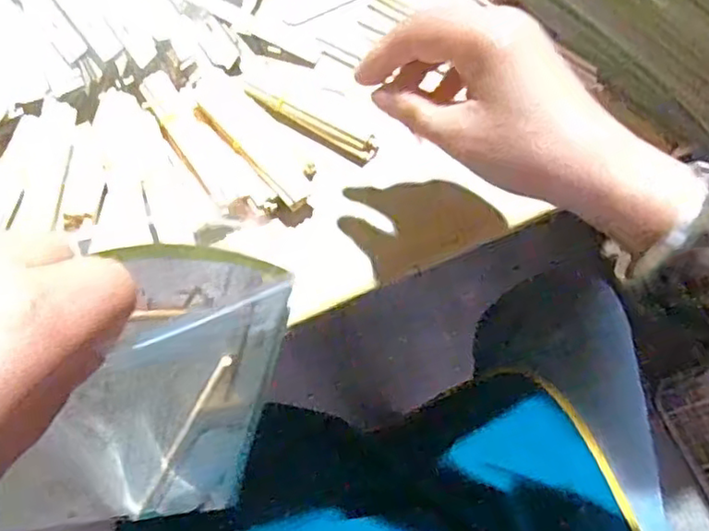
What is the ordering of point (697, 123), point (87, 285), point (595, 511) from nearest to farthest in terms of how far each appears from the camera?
1. point (87, 285)
2. point (697, 123)
3. point (595, 511)

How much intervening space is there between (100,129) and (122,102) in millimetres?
26

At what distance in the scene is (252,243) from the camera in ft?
1.280

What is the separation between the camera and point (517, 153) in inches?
11.61

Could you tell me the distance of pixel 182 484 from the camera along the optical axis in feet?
1.286

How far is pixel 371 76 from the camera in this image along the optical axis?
335 mm

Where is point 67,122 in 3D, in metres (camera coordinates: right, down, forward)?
(-0.183, -0.091, 0.392)

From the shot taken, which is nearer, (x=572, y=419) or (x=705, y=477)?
(x=572, y=419)

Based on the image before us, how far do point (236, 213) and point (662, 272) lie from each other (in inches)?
9.19

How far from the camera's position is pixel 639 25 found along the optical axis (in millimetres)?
415

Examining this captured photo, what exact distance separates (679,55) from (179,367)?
0.356 metres

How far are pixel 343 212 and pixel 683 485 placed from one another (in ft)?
3.012

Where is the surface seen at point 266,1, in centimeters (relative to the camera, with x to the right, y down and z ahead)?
(-6.7, -19.9, 46.9)

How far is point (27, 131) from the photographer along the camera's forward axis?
0.396 m

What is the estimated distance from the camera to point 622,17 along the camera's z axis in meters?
0.420

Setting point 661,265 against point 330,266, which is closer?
point 661,265

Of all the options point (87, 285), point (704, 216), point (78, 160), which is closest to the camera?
point (87, 285)

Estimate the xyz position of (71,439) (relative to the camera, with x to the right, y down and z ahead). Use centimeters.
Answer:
(-15.4, 9.4, 34.1)

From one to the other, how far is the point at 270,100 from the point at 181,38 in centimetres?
7.7

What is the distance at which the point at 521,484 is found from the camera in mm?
529

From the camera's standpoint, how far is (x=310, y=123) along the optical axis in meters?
0.427

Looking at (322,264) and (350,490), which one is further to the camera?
(350,490)

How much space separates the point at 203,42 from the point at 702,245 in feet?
1.086
